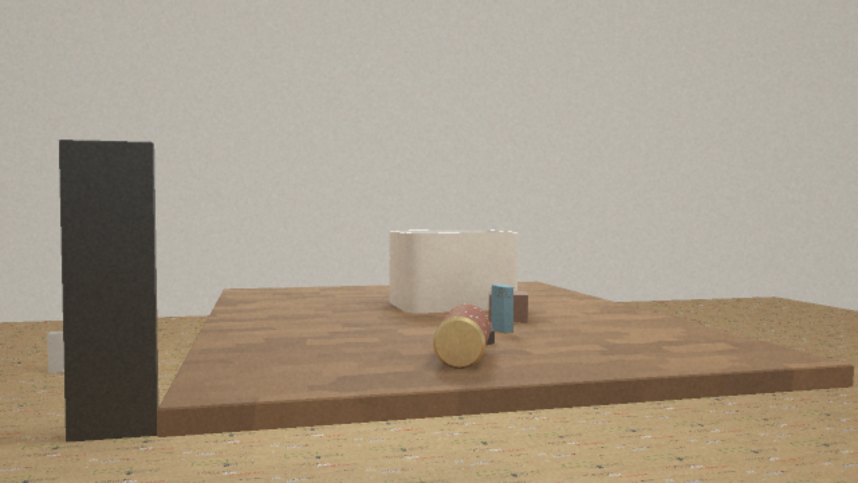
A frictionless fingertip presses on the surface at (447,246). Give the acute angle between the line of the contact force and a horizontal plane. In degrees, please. 0 deg
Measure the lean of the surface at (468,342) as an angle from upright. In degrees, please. 0 deg
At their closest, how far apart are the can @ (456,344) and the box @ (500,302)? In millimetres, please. 137 mm
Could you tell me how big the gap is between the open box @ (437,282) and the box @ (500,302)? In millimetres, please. 195 mm
